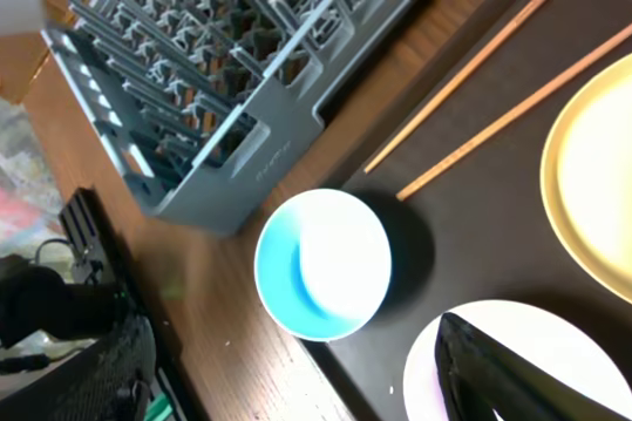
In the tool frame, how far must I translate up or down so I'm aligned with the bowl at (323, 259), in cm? Down by 11.4 centimeters
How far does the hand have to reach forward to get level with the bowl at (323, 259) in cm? 22.5 centimeters
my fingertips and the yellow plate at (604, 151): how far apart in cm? 28.1 centimeters
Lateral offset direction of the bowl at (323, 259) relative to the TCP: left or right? Right
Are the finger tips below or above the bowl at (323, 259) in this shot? Below
